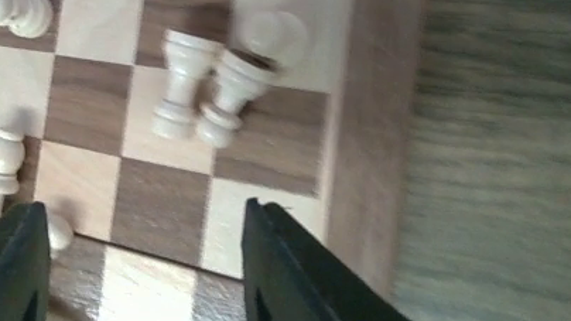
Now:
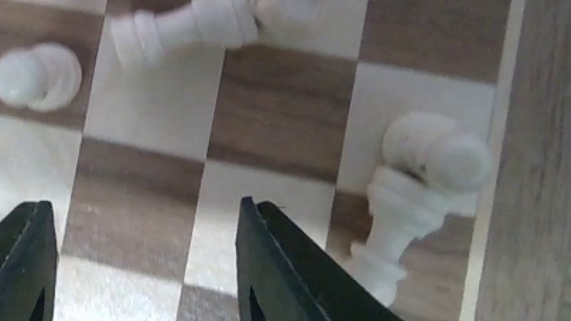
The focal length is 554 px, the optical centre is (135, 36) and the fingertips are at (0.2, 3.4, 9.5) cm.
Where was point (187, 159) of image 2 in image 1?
[121, 65]
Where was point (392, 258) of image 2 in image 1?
[230, 112]
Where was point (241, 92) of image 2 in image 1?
[156, 13]
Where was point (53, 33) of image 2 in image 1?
out of view
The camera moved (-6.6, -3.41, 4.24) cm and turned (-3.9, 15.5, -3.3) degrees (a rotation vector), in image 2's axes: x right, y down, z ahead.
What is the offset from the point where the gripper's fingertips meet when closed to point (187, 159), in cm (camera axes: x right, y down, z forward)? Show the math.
Match in image 1: (121, 65)
Lens distortion: small
Without the rotation = (121, 65) rotated by (3.9, -15.5, 3.3) degrees = (-34, 22)
Disparity in x = -34 − 187 = -221 px
Pixels from centre = -34 − 135 = -169 px
Depth = (focal length × move right − pixels from centre × move ahead) / disparity = (554 × (-6.6) − (-169) × 4.24) / (-221) = (-3656.4 − (-716.56)) / (-221) = -2939.84 / (-221) = 13.3 cm
Right of the camera = (x − centre x) × depth / focal length = (187 − 135) × 13.3 / 554 = 1.2 cm
Down from the camera = (y − centre y) × depth / focal length = (159 − 36) × 13.3 / 554 = 3.0 cm
Offset = (right, down, depth) − fingertips = (1.2, 3.0, 13.3) − (0.2, 3.4, 9.5) = (1.0, -0.4, 3.8) cm
Between the fingers? no
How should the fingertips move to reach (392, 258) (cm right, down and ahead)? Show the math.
Match in image 1: (230, 112)
Lens distortion: small
Without the rotation = (230, 112) rotated by (3.9, -15.5, 3.3) degrees = (76, 74)
Disparity in x = 76 − 392 = -316 px
Pixels from centre = 76 − 135 = -59 px
Depth = (focal length × move right − pixels from centre × move ahead) / disparity = (554 × (-6.6) − (-59) × 4.24) / (-316) = (-3656.4 − (-250.16)) / (-316) = -3406.24 / (-316) = 10.8 cm
Right of the camera = (x − centre x) × depth / focal length = (392 − 135) × 10.8 / 554 = 5.0 cm
Down from the camera = (y − centre y) × depth / focal length = (258 − 36) × 10.8 / 554 = 4.3 cm
Offset = (right, down, depth) − fingertips = (5.0, 4.3, 10.8) − (0.2, 3.4, 9.5) = (4.8, 0.9, 1.3) cm
Between the fingers? maybe
